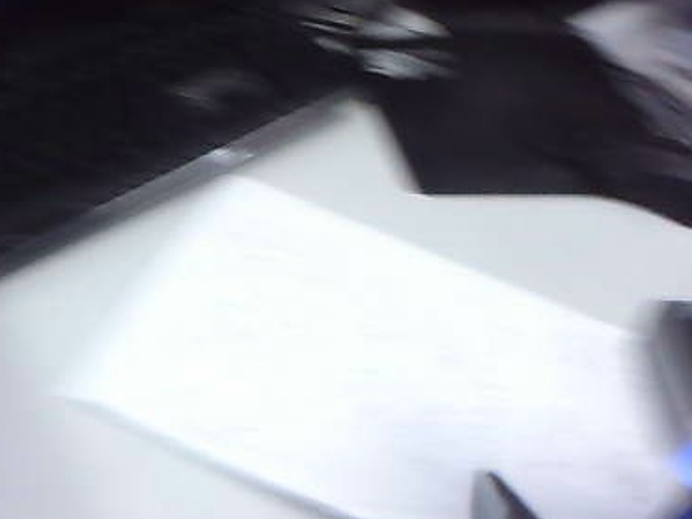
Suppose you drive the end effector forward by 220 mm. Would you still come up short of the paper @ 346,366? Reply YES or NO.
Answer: YES
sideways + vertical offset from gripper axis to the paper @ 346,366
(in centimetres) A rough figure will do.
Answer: 5 cm right, 25 cm down
